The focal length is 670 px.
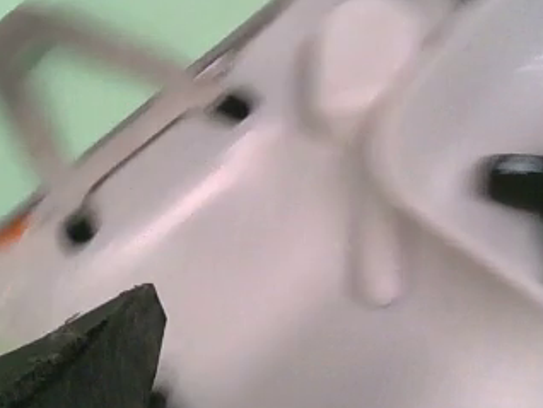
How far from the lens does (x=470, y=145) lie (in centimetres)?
35.6

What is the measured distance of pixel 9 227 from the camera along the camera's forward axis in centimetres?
43.5

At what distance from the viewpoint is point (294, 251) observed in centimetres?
38.0

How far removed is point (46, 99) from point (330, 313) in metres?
0.20

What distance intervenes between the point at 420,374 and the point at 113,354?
22.7 cm

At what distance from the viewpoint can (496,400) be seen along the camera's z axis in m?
0.30

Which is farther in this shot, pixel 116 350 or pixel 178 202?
pixel 178 202

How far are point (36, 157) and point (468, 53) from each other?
248 millimetres

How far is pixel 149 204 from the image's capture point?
1.452 feet

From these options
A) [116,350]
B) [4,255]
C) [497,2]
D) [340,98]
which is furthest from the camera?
[4,255]

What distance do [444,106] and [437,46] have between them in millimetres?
33

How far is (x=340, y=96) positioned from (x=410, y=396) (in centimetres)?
16.2

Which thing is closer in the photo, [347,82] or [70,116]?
[347,82]

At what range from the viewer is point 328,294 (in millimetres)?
359

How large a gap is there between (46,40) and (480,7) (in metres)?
0.22

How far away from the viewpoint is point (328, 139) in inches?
15.77

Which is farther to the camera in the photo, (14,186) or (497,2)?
(14,186)

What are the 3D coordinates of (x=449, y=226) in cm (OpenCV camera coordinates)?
(7.5, 0.9, 27.7)

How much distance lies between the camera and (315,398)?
1.100 ft

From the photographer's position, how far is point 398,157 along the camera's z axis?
0.32 metres

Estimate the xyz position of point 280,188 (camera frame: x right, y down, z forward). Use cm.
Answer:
(0.6, -0.9, 40.4)

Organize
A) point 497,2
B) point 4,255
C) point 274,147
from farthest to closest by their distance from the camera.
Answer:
1. point 4,255
2. point 274,147
3. point 497,2

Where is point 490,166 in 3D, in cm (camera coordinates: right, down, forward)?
(10.9, -1.8, 32.3)
